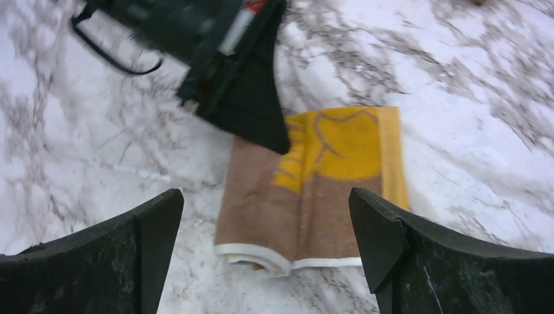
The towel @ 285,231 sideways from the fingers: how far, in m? Close to 0.012m right.
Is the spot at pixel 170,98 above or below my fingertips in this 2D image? The spot at pixel 170,98 appears above the fingertips in the 2D image.
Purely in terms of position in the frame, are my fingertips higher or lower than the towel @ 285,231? The fingertips are higher in the frame.
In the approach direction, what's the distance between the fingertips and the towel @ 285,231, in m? Approx. 0.010m.
